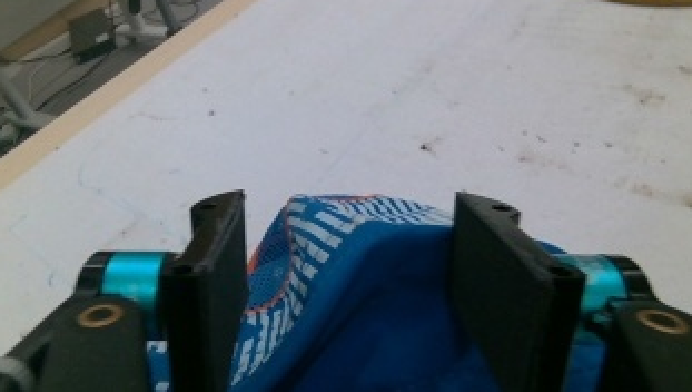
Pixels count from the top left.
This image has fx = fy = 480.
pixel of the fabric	(366, 330)
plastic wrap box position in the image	no plastic wrap box visible
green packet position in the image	no green packet visible
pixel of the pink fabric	not visible
